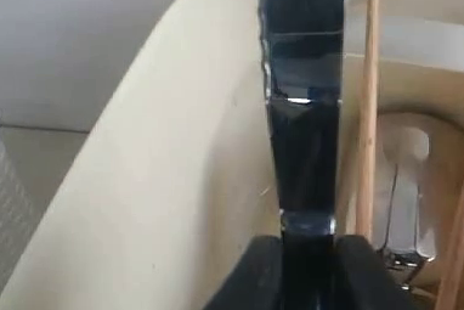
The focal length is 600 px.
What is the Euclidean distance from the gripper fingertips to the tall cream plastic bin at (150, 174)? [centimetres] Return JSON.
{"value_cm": 11.9}

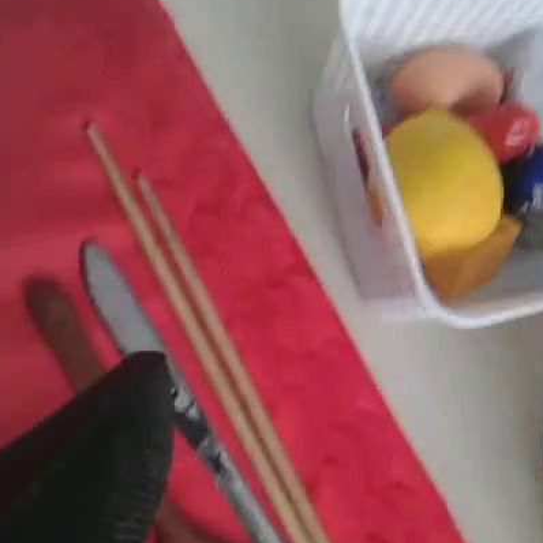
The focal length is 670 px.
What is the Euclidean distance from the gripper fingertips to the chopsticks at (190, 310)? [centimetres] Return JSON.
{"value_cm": 18.2}

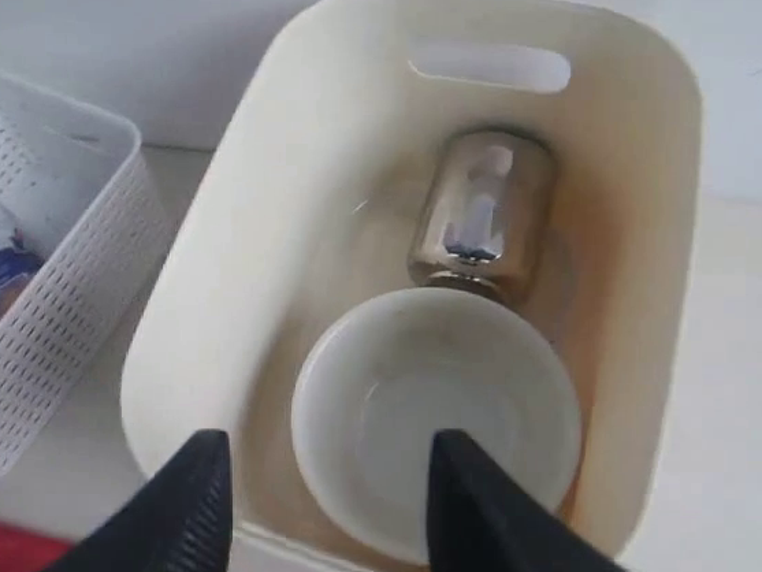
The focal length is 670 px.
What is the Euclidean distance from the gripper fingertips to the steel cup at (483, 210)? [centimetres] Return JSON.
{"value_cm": 24.6}

